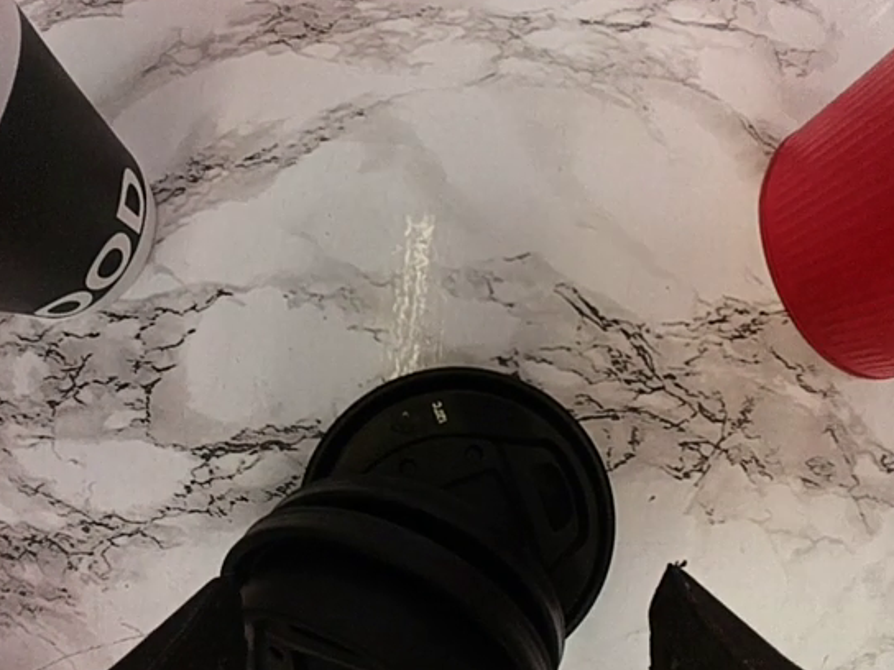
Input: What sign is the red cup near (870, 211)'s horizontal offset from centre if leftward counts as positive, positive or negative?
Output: negative
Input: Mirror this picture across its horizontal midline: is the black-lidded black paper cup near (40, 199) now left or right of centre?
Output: left
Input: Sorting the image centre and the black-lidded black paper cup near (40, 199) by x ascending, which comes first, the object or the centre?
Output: the object
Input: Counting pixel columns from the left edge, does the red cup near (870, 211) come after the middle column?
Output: yes
